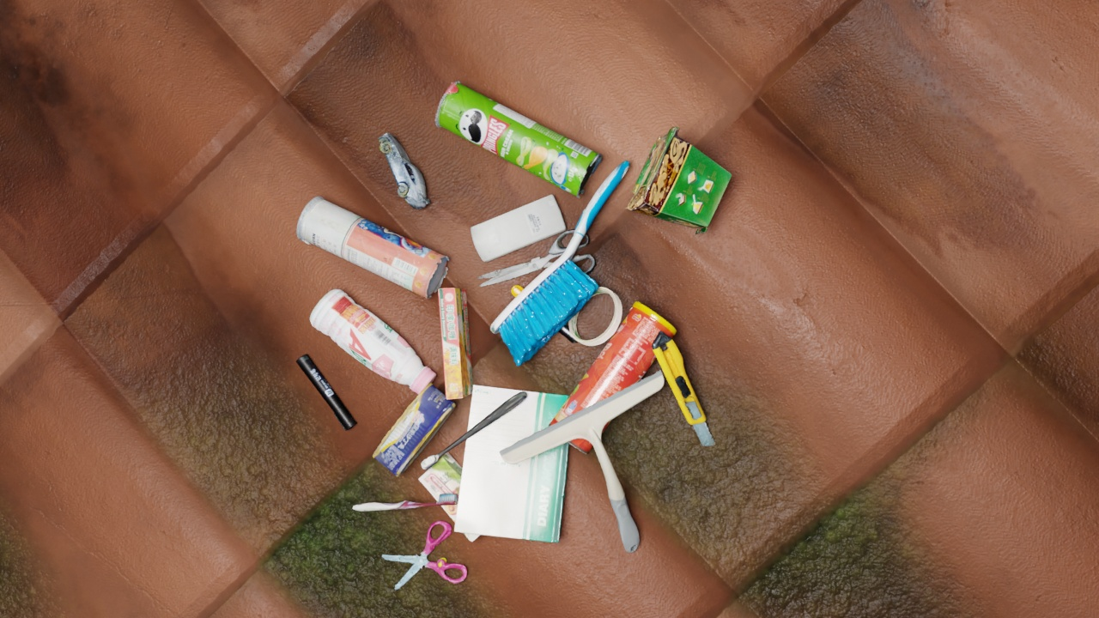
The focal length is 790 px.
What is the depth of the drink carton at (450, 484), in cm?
114.6
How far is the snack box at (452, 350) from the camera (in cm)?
113.1
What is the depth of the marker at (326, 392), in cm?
118.5
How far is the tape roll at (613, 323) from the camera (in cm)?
111.3
